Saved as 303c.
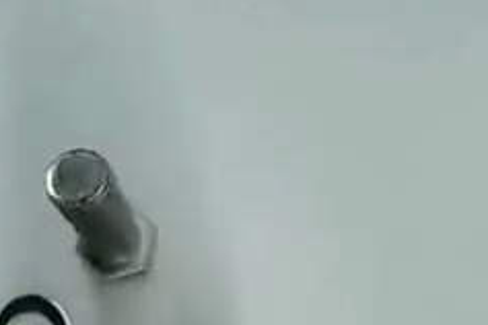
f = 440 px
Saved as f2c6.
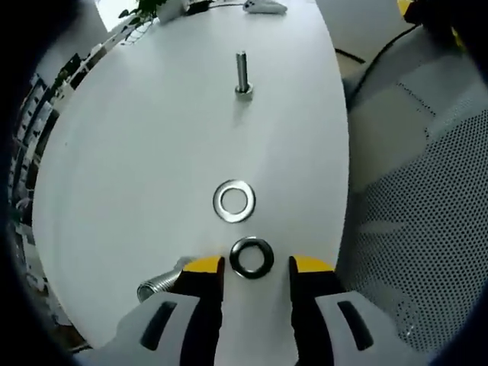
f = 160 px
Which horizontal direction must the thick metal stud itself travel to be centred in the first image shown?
Right
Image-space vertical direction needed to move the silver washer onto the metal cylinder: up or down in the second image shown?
Up
